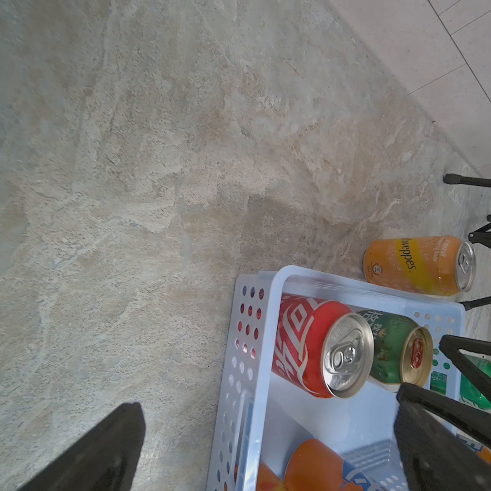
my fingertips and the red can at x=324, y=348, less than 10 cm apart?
Yes
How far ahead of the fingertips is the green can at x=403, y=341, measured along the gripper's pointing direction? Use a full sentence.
Ignoring sideways offset, the green can at x=403, y=341 is ahead of the fingertips along the tool axis by 11.0 cm.
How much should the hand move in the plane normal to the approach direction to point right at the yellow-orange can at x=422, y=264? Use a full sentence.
Aligning the claw with the yellow-orange can at x=422, y=264 in the tool frame takes 16.9 cm right and 5.6 cm down.
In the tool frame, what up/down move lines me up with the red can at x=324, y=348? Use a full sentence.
The TCP, moving up or down in the gripper's frame to center on the red can at x=324, y=348, needs to go 3.6 cm down.
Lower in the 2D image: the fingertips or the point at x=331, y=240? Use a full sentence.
The fingertips are lower in the 2D image.
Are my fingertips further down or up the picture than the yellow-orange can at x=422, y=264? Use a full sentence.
The fingertips are further down in the picture.
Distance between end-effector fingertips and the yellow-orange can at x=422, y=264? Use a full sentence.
The Euclidean distance from the gripper fingertips to the yellow-orange can at x=422, y=264 is 27.2 cm.
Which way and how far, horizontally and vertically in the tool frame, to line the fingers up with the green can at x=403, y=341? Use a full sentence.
To line the gripper up with the green can at x=403, y=341 in its own frame, it should move 11.0 cm right and 7.2 cm down.
